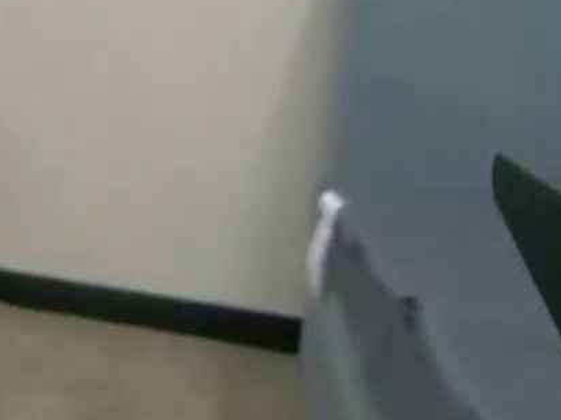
Q1. In this picture, how far from the camera is point column 189, row 25? Tell me briefly.
A1. The depth of point column 189, row 25 is 1102 millimetres.

Q2. depth of point column 101, row 56
Answer in a sentence.
A2. The camera is separated from point column 101, row 56 by 1096 millimetres.

Q3. Is point column 181, row 159 at a shallower depth than point column 357, row 396? True or false?
A3. False.

Q4. For point column 89, row 330 and point column 474, row 122, which is farther from the camera? Answer in a sentence.
A4. Between point column 89, row 330 and point column 474, row 122, the object deeper in the scene is point column 89, row 330.

Q5. Let me know the depth of point column 222, row 90. Answer in a sentence.
A5. Relative to the camera, point column 222, row 90 sits at a depth of 1128 millimetres.

Q6. Tell me how far it is between point column 181, row 159 and point column 357, row 396. Reply in plain English.
A6. Straight-line distance, point column 181, row 159 to point column 357, row 396: 621 millimetres.

